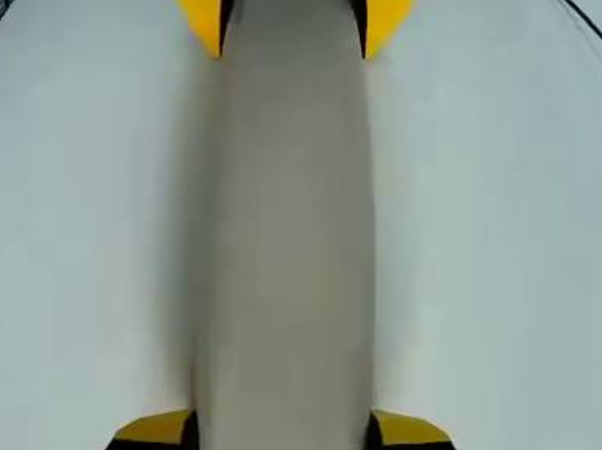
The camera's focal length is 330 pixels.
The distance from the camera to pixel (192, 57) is 14.3 cm.
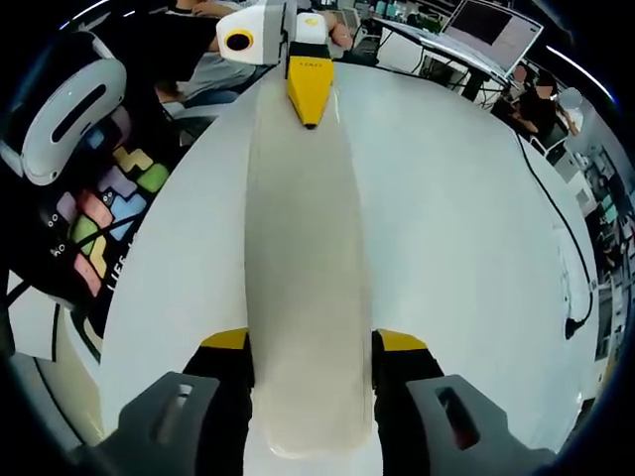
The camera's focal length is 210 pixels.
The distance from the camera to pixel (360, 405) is 7.6 cm.
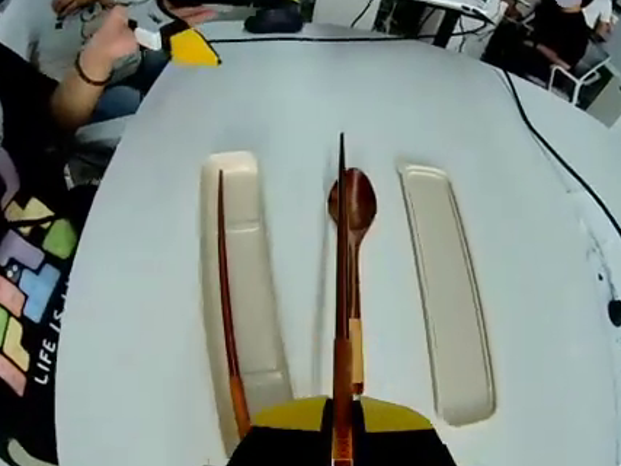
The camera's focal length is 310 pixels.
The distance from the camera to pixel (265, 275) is 22.2 cm.
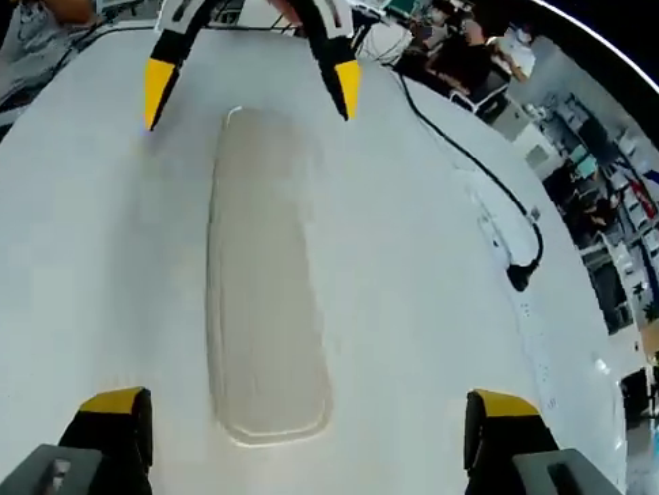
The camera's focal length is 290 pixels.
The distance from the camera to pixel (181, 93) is 24.0 cm.
